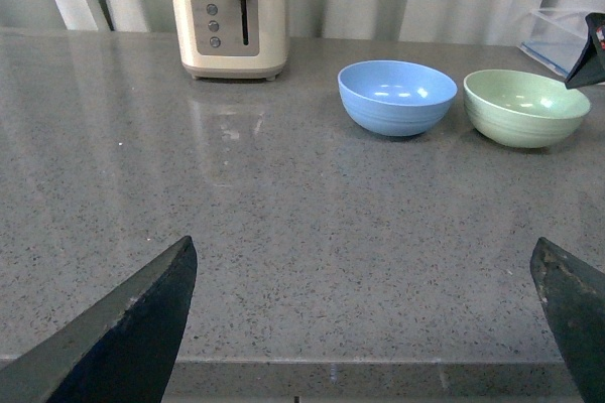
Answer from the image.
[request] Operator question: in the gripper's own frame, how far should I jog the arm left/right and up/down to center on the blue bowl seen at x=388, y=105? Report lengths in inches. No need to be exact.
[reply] right by 2 / down by 3
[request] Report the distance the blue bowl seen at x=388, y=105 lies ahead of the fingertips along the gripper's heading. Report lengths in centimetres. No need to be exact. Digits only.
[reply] 30
